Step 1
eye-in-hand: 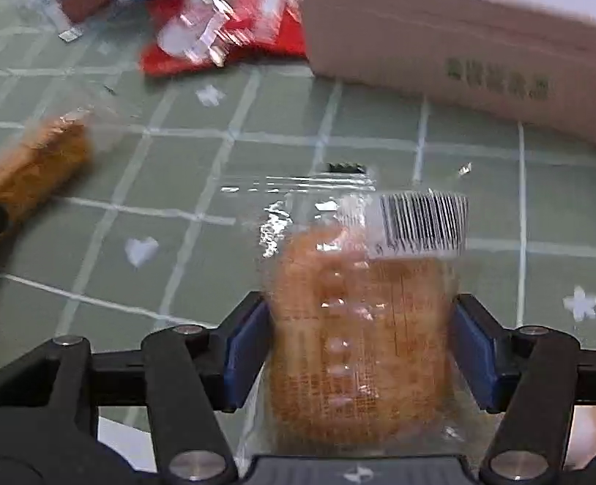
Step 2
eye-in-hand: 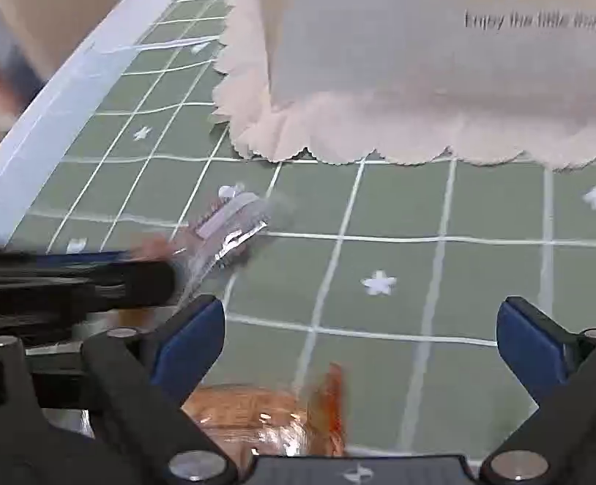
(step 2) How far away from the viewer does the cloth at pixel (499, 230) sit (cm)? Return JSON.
{"estimate_cm": 23.5}

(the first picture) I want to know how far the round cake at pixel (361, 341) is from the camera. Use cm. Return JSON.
{"estimate_cm": 12.1}

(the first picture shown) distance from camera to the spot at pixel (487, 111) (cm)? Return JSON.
{"estimate_cm": 24.2}

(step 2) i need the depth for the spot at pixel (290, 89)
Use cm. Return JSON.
{"estimate_cm": 32.0}

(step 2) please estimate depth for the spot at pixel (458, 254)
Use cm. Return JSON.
{"estimate_cm": 23.7}

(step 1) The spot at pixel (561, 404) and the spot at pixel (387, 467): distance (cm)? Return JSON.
{"estimate_cm": 2.8}

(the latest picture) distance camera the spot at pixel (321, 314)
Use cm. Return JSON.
{"estimate_cm": 24.3}

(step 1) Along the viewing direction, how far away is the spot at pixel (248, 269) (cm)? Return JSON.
{"estimate_cm": 23.1}

